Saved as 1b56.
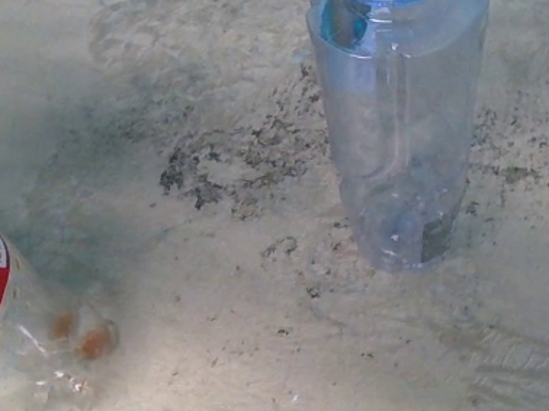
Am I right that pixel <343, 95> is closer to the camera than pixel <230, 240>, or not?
Yes.

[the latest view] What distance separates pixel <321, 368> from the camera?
About 278 mm.

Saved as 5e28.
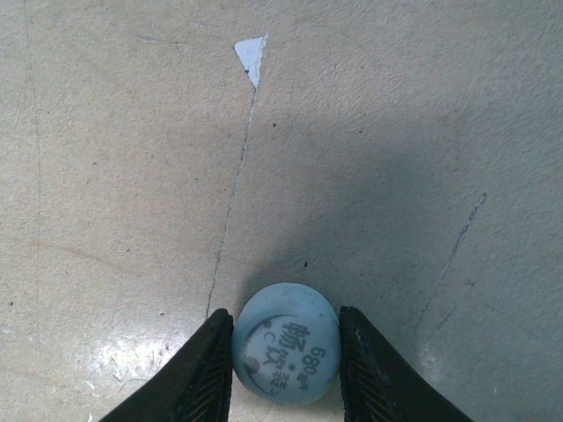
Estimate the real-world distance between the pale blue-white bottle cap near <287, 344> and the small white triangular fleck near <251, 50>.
About 81 mm.

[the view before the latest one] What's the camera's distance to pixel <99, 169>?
About 368 mm.

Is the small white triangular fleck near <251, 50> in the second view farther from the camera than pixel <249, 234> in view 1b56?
No.

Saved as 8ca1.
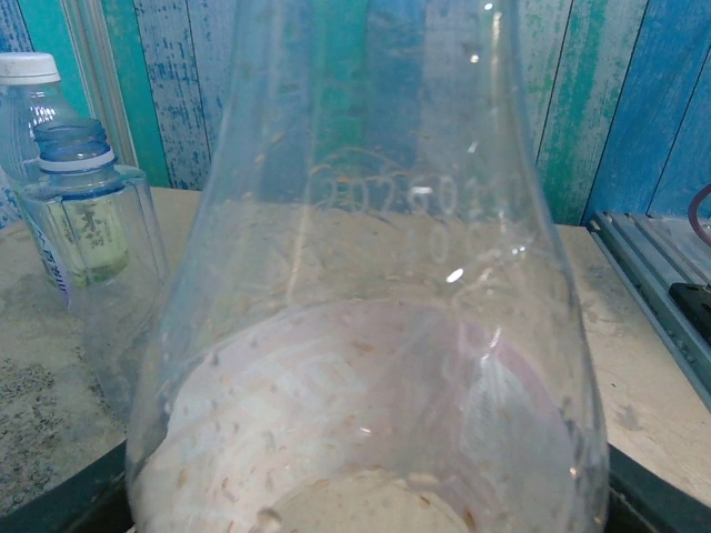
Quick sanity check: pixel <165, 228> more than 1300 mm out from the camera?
No.

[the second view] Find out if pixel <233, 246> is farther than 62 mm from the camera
Yes.

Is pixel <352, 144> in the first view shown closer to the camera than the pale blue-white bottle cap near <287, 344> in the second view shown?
No.

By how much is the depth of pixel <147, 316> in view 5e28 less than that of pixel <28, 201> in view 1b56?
258 mm.

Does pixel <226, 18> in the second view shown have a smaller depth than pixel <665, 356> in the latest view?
Yes.

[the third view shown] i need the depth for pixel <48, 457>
About 254 mm.

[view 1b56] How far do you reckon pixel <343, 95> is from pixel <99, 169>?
About 225 mm.

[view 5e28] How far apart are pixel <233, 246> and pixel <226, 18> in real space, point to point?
About 66 mm.

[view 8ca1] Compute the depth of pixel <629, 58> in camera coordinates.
About 512 mm.

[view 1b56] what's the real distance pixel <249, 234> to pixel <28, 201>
About 152 mm.

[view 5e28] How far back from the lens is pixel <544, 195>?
About 90 mm.

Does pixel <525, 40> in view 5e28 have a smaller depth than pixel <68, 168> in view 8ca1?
Yes.

